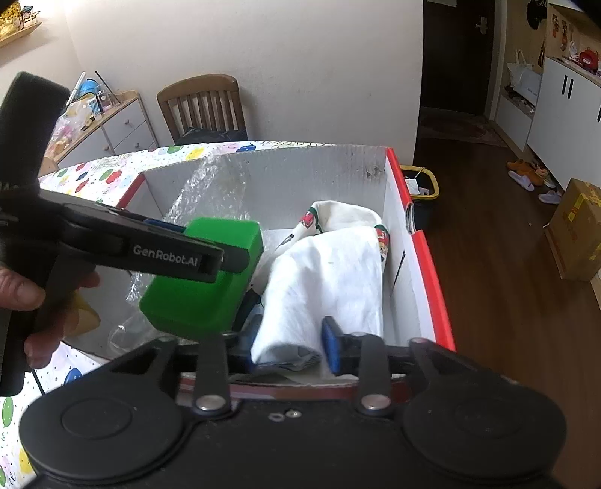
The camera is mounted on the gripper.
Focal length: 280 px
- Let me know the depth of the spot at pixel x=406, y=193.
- 19.6 centimeters.
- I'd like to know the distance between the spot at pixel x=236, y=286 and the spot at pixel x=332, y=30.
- 105.4 centimeters.
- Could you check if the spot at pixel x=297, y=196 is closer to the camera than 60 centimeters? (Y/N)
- Y.
